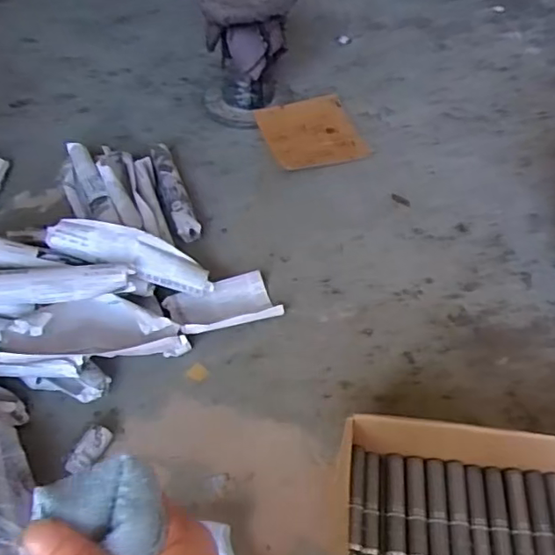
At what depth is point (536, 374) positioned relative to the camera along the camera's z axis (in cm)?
95.9

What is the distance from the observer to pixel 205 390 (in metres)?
0.910

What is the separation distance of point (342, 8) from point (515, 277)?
1.050 m

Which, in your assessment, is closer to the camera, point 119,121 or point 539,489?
point 539,489

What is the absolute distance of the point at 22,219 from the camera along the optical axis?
1.151m

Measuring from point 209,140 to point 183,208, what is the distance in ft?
0.828

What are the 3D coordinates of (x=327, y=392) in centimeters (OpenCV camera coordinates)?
(7.9, 18.0, 91.1)

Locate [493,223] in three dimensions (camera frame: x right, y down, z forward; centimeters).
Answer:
(42.9, -10.6, 116.5)

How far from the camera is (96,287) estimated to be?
3.035ft

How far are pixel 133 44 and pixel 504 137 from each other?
0.997 m

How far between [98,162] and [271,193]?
1.158 feet

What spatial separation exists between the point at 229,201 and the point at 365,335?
401mm

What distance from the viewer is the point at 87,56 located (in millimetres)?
1612

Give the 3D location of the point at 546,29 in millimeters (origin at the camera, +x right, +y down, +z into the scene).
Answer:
(753, -692, 1666)

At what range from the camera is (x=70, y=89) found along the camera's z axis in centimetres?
147.7

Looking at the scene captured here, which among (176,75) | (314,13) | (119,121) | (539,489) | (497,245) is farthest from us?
(314,13)

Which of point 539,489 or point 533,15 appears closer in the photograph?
point 539,489

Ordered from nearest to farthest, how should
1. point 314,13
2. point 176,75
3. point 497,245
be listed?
point 497,245 → point 176,75 → point 314,13

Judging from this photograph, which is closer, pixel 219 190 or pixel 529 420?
pixel 529 420

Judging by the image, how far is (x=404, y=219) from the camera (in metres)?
1.167

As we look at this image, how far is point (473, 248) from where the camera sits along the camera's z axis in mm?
1129

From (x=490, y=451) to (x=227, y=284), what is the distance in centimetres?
49.7

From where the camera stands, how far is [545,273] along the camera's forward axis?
1093 millimetres
